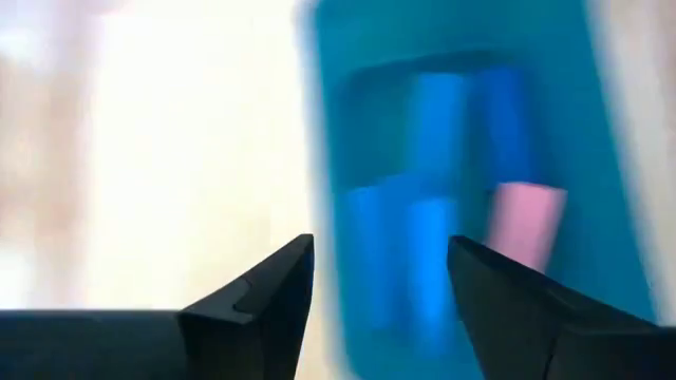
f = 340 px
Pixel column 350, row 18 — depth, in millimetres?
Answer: 225mm
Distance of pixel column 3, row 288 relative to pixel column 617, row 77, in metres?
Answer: 0.420m
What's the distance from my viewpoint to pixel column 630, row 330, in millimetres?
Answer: 49mm
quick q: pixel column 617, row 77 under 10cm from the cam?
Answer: no
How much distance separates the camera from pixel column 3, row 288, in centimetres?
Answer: 23.2cm
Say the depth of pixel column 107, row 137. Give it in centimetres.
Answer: 23.6cm
